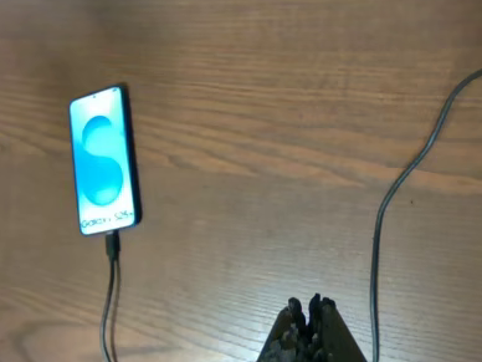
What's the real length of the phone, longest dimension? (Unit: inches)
It comes to about 6.2 in.
